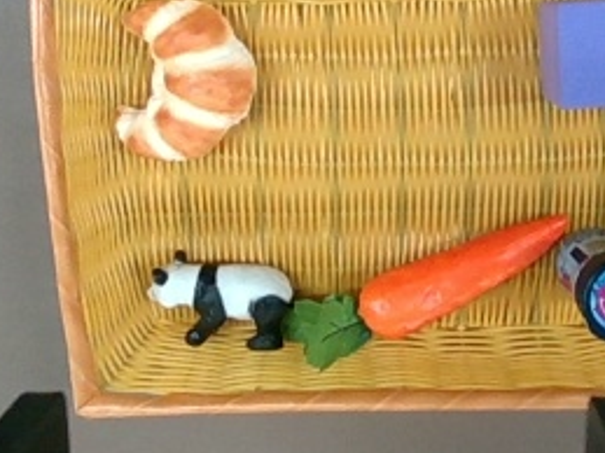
Operator: What's the straight distance from point x=218, y=360 over to point x=580, y=449, in cm? Format: JSON
Robot: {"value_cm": 25.3}
Operator: From the camera, how far is point x=68, y=260, in cm? Format: JSON
Robot: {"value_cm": 56.0}
Operator: Looking at this photo, what's the depth of point x=510, y=386, in cm? Format: JSON
Robot: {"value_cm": 56.9}
